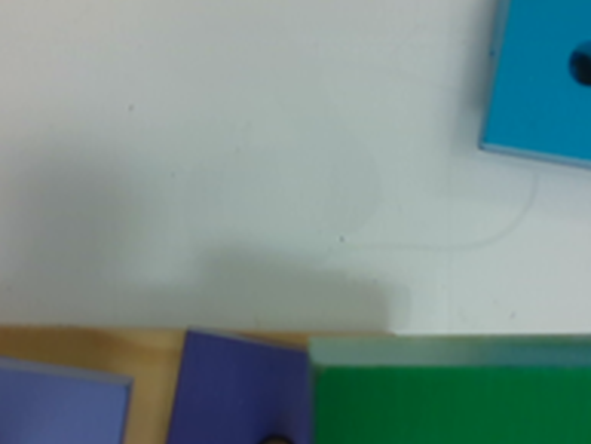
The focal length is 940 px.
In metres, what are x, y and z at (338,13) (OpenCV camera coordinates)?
(0.017, -0.081, 0.374)

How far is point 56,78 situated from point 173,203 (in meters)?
0.065

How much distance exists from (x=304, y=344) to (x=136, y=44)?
0.133 metres

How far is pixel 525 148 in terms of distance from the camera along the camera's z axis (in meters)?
0.355

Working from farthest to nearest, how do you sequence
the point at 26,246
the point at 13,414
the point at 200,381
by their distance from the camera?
the point at 26,246, the point at 200,381, the point at 13,414

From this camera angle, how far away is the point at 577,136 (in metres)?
0.355

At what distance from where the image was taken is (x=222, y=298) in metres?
0.367

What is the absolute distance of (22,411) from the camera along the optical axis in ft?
0.900

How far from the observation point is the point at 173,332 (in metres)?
0.348

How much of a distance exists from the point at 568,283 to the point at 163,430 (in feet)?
0.556

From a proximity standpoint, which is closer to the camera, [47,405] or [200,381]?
[47,405]

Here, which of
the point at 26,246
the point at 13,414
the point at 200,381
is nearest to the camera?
the point at 13,414

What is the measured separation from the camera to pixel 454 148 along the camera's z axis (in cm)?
37.5

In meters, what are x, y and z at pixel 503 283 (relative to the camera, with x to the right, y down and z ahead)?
(0.083, 0.025, 0.375)

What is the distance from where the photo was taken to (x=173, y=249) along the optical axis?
0.366 metres

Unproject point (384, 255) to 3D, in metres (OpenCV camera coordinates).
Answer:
(0.035, 0.013, 0.372)

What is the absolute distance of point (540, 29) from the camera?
0.355 m

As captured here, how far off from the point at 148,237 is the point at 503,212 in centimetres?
14.1

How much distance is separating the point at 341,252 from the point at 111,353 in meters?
0.097

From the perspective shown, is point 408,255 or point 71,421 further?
point 408,255

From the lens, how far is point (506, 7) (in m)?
0.359

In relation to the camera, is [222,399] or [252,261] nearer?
[222,399]

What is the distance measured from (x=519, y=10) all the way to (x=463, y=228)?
0.276ft
